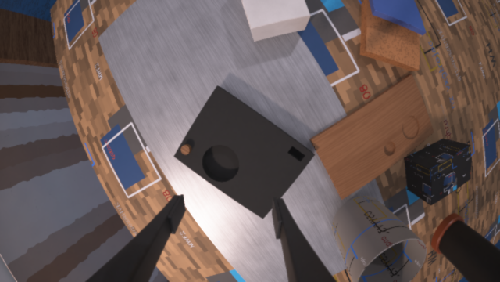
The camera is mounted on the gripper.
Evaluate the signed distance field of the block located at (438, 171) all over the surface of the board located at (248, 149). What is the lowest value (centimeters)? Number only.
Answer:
15
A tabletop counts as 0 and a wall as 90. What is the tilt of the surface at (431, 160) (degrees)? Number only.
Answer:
90
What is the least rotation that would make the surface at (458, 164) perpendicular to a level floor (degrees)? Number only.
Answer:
90
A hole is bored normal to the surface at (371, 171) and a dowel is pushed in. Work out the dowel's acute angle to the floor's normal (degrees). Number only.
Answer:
0
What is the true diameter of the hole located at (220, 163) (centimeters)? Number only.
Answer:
5
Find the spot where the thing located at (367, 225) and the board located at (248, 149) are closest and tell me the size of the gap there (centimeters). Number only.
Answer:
9
